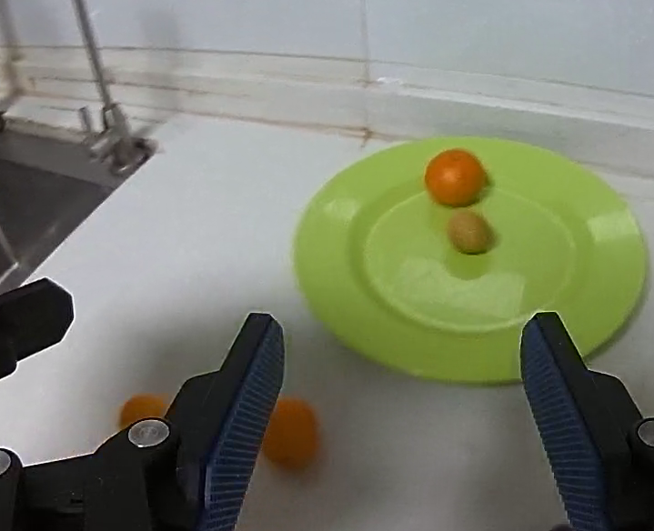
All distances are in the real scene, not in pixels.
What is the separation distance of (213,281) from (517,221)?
0.206 metres

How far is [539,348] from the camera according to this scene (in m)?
0.105

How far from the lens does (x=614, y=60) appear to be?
349 millimetres

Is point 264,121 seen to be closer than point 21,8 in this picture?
Yes

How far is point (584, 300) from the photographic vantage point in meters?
0.295

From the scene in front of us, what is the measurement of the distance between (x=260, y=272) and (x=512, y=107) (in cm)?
22.4

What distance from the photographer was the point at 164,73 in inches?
20.72

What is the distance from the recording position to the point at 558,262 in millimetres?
328

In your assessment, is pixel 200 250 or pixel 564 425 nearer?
pixel 564 425

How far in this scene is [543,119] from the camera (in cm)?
39.3

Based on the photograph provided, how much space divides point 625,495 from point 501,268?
0.277 metres

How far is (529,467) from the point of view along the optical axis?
0.244m

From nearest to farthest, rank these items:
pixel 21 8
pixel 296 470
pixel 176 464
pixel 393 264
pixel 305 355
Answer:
pixel 176 464 < pixel 296 470 < pixel 305 355 < pixel 393 264 < pixel 21 8

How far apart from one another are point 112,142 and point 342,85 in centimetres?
21.7

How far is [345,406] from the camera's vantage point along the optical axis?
0.937 ft

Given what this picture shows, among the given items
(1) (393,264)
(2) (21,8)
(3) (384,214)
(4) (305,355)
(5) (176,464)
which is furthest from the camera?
(2) (21,8)

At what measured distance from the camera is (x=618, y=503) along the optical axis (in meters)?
0.066

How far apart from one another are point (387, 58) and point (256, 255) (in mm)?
194

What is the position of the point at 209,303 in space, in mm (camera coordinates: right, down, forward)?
(-74, 25, 351)

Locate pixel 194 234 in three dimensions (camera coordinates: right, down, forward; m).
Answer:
(-0.097, -0.021, 0.402)

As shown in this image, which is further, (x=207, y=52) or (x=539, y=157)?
(x=207, y=52)

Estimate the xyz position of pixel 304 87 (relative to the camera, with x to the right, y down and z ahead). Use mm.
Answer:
(-21, -152, 467)

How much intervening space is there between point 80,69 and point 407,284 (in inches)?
18.76
